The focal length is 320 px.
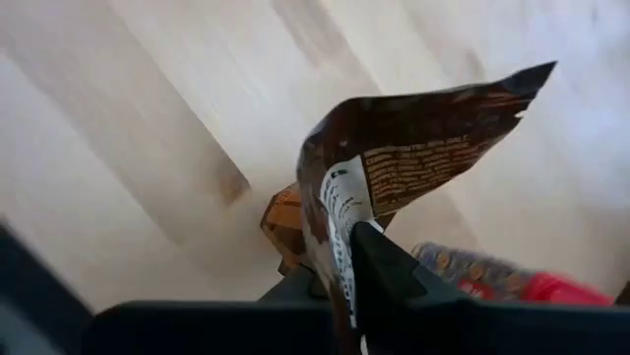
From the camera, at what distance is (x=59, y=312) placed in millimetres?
143

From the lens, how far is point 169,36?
0.160 metres

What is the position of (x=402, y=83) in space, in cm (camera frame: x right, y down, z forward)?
(5.5, -6.0, 20.1)

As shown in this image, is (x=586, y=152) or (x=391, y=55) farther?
(x=586, y=152)

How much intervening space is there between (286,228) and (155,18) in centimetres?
12.4

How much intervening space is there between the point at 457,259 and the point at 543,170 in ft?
0.422

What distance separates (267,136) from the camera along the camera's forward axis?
17.4cm

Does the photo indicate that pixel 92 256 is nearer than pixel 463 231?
Yes

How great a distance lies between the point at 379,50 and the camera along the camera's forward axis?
7.75 inches

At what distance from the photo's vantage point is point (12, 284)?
0.138 m

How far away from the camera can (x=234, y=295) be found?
0.167 metres

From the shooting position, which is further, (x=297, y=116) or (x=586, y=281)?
(x=586, y=281)

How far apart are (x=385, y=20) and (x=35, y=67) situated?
0.186m

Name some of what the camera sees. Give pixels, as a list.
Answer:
- white label [345, 212]

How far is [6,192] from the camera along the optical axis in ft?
0.454

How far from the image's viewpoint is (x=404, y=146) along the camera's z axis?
0.097m

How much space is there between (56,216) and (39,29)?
0.086 metres

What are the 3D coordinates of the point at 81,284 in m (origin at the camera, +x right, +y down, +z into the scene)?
(-0.109, 0.049, 0.146)
